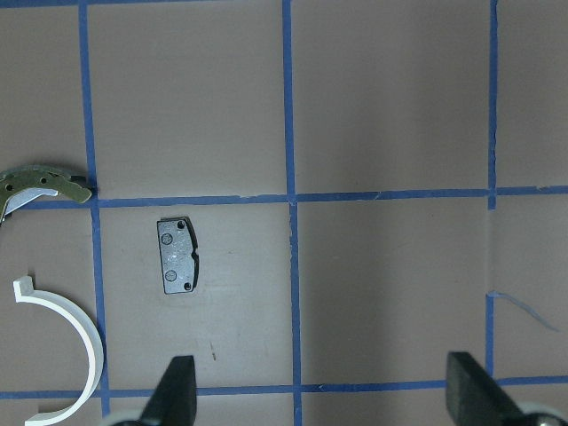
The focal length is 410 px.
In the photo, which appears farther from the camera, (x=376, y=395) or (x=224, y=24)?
(x=376, y=395)

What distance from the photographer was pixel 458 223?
0.502 meters

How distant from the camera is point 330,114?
49.2 cm

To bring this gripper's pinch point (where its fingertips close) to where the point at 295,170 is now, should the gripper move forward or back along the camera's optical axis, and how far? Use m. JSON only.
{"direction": "forward", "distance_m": 0.337}

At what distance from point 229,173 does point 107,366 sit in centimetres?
28.6

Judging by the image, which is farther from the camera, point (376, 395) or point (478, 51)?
point (376, 395)

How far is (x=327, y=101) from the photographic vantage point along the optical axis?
1.610 ft

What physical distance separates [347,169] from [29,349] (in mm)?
453

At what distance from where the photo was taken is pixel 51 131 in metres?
0.492

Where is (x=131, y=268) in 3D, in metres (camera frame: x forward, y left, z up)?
(0.505, 0.190, -0.066)

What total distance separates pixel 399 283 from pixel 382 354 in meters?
0.092

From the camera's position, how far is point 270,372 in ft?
1.690

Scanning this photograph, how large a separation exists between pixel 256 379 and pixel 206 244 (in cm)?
18.1

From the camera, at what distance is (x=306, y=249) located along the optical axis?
50.4 cm

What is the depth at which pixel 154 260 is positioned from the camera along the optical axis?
0.504 meters

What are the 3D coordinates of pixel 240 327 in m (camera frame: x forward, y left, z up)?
(0.511, 0.058, -0.141)

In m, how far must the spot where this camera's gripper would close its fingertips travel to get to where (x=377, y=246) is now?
0.358

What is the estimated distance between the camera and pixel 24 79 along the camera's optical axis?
487mm

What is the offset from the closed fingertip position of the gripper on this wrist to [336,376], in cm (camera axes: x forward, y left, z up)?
(35.6, -5.1, -14.6)

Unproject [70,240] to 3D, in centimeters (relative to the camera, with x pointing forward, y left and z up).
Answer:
(50.2, 26.4, -3.1)

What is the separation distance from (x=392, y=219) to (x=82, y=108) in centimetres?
39.5

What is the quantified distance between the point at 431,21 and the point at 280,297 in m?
0.376

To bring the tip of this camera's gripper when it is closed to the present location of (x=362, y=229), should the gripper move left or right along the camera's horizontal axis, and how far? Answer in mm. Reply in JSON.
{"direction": "right", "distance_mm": 80}

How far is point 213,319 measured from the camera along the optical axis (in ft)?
1.674
